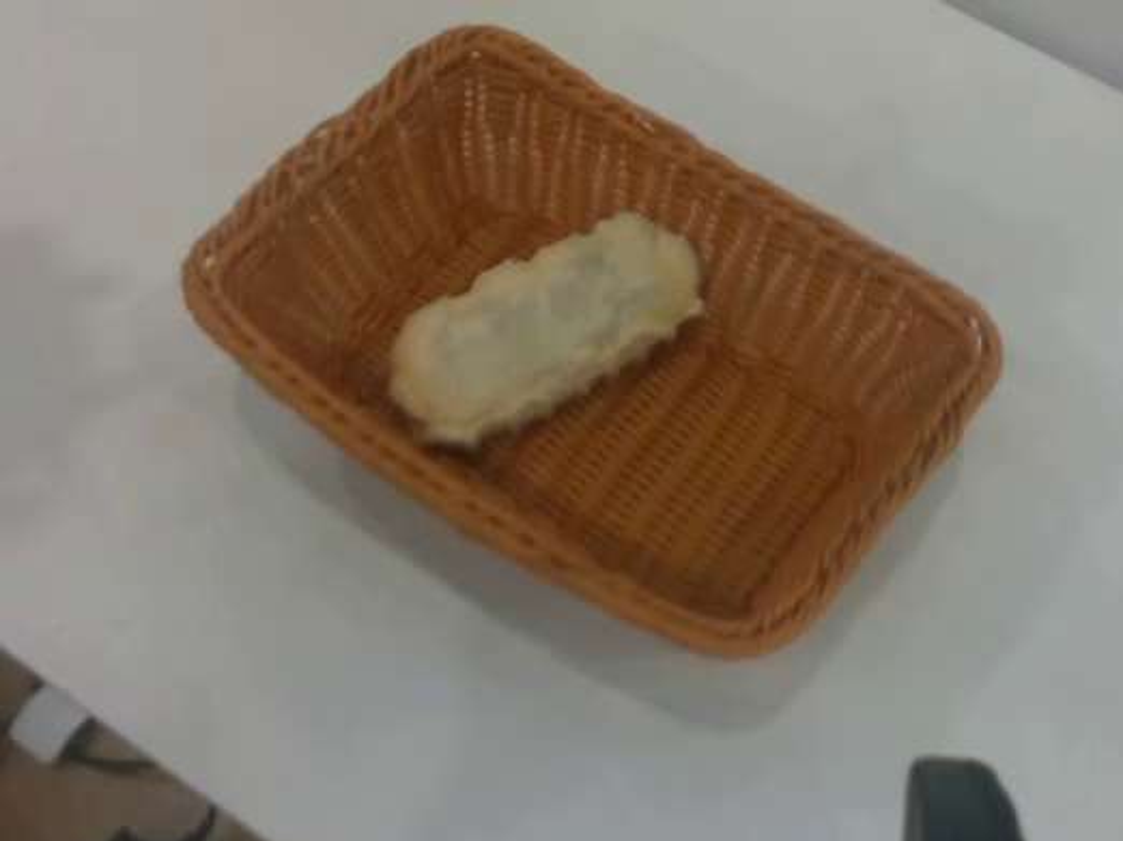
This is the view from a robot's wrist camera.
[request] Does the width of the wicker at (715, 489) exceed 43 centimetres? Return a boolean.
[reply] False
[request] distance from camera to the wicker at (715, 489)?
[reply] 57.7 centimetres
